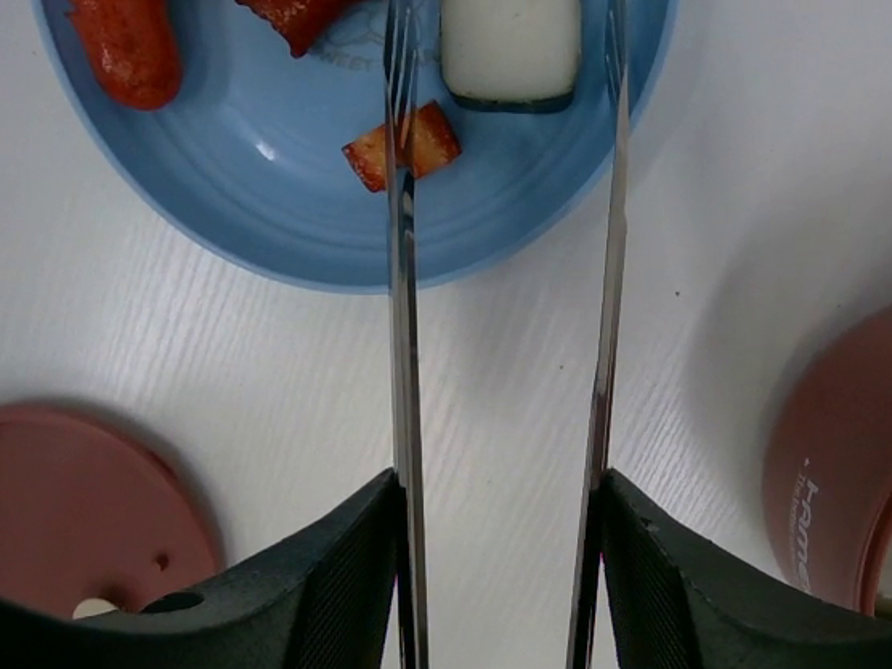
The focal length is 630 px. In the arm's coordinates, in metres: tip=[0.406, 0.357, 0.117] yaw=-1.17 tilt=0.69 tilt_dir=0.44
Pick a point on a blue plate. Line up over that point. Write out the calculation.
Blue plate: at (241, 161)
Going straight down, the gripper lands at: (508, 398)
Gap right in the picture ≈ -0.096 m
Gap up in the picture ≈ 0.086 m
Picture right, in the arm's axes = (cos(yaw), sin(yaw)) = (cos(-1.17), sin(-1.17)) = (0.390, -0.921)
Picture up, in the arm's axes = (-sin(yaw), cos(yaw)) = (0.921, 0.390)
Move = gap right × picture right + gap up × picture up = -0.096 × (0.390, -0.921) + 0.086 × (0.921, 0.390) = (0.042, 0.122) m
Goal = tip + move = (0.406, 0.357) + (0.042, 0.122) = (0.448, 0.479) m
Length of the move = √(0.042² + 0.122²) = 0.129 m
Lined up to begin with (within 0.02 m)? 0.129 ≥ 0.02, so no
